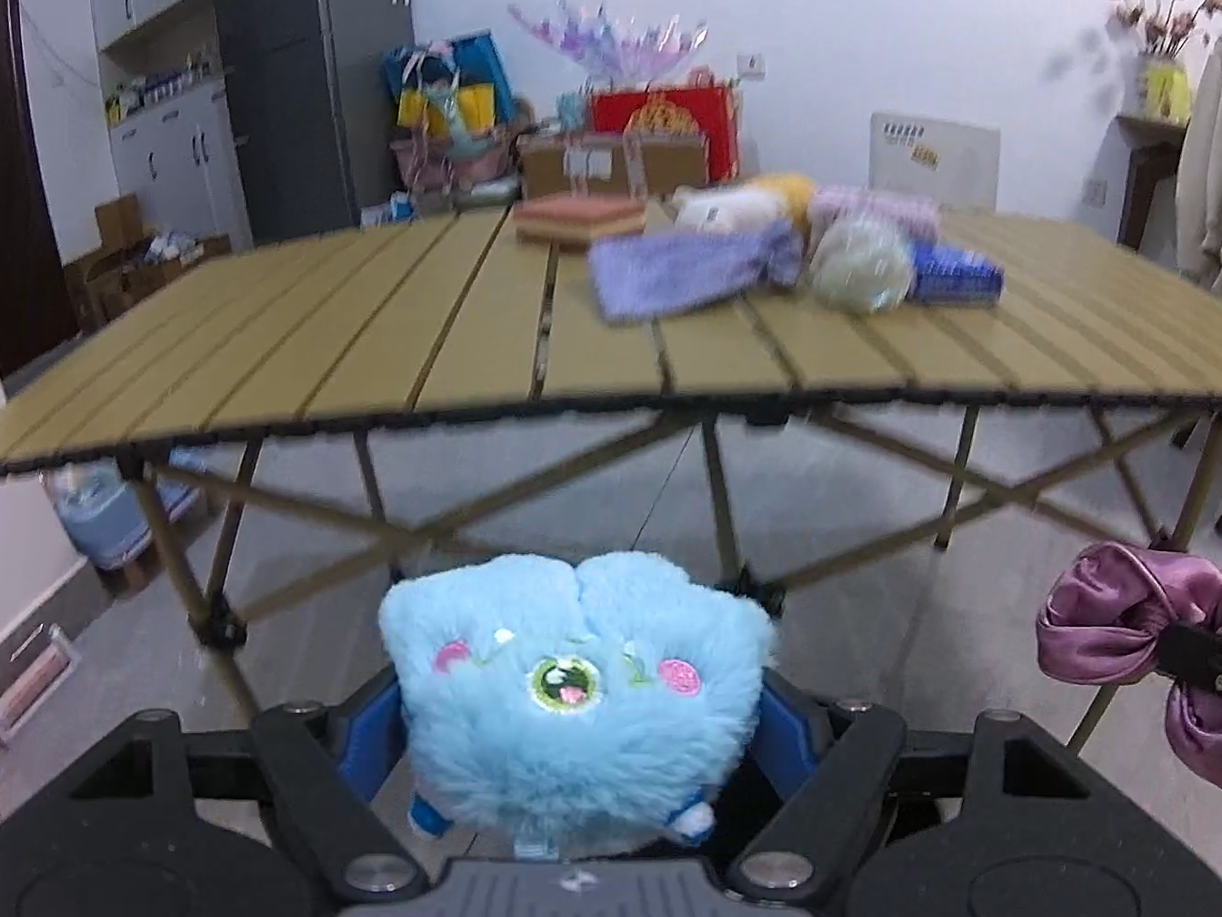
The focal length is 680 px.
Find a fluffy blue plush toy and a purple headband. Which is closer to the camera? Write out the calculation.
Fluffy blue plush toy: pixel (576, 710), depth ≈ 11.5 cm
Purple headband: pixel (1102, 620), depth ≈ 19.1 cm
Depths: 11.5 < 19.1
Closer to the camera: fluffy blue plush toy
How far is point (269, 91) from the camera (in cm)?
182.0
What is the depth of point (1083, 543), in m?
0.897
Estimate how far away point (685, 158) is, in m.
1.514
